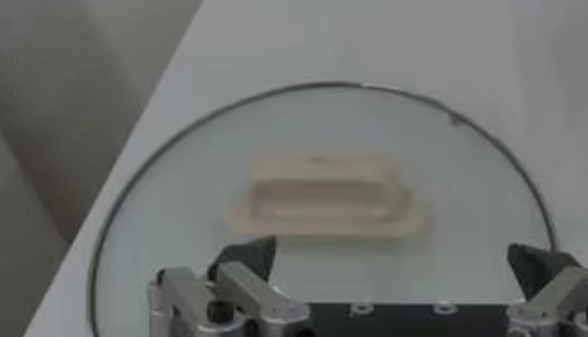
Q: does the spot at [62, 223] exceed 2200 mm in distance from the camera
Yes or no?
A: no
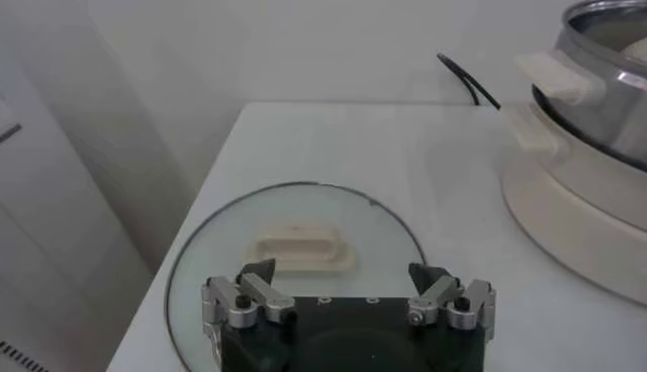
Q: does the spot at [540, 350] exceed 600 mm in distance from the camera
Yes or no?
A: no
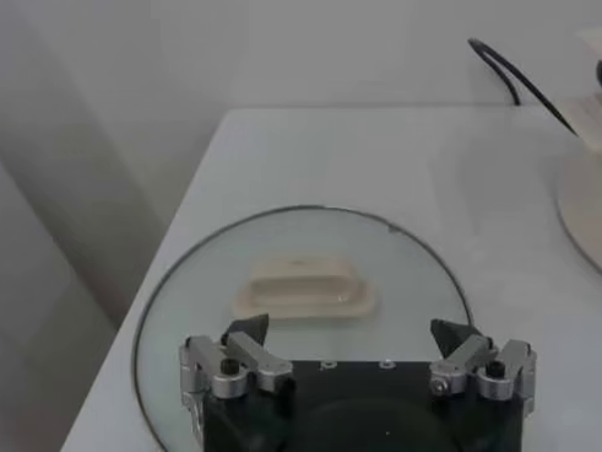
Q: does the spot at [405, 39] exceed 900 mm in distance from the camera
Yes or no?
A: no
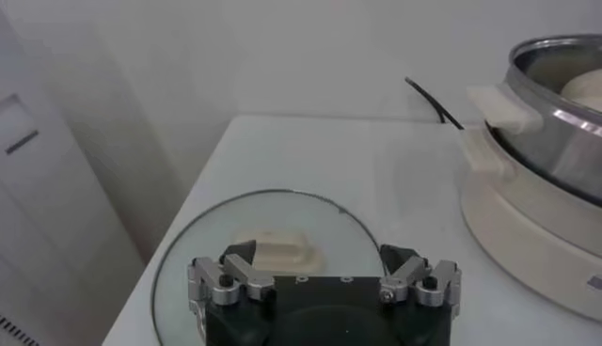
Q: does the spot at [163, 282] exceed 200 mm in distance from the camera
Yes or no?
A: yes
